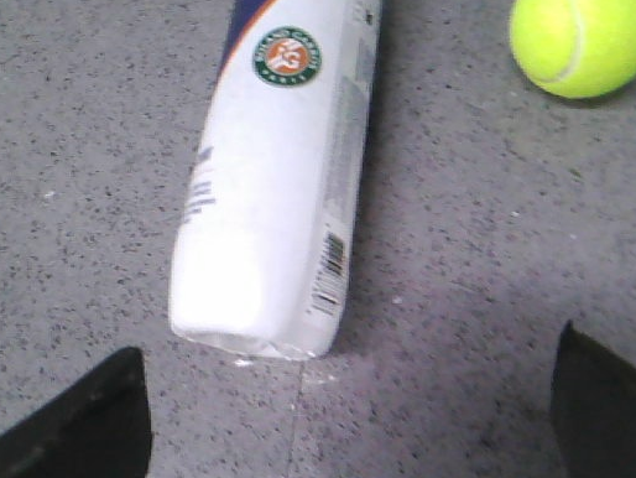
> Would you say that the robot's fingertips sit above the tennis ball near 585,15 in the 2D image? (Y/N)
N.
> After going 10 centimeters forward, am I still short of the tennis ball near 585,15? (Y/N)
Y
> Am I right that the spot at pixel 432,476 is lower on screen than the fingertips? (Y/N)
Y.
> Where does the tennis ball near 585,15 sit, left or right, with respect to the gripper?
It's right for the tennis ball near 585,15.
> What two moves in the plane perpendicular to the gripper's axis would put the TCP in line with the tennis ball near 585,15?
It's 10.1 centimeters to the right and 5.9 centimeters up.
